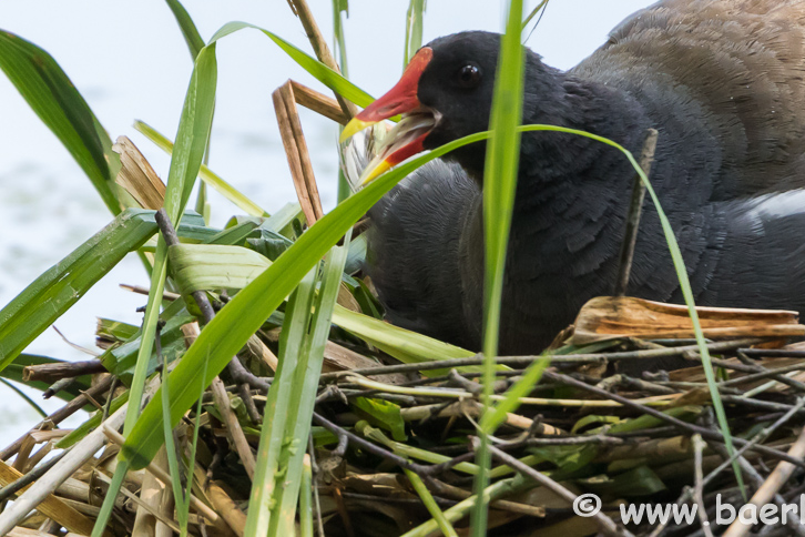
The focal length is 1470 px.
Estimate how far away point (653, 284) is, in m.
0.444
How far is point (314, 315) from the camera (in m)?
0.386
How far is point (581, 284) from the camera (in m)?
0.449
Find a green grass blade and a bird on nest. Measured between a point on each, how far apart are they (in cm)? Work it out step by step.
Green grass blade: at (258, 305), depth ≈ 35.8 cm
Bird on nest: at (731, 123), depth ≈ 47.9 cm
Gap in the image plane ≈ 13.7 cm
Depth gap = 47.9 - 35.8 = 12.1 cm
Straight-line distance = √(gap in the image plane² + depth gap²) = √(13.7² + 12.1²) = 18.3 cm
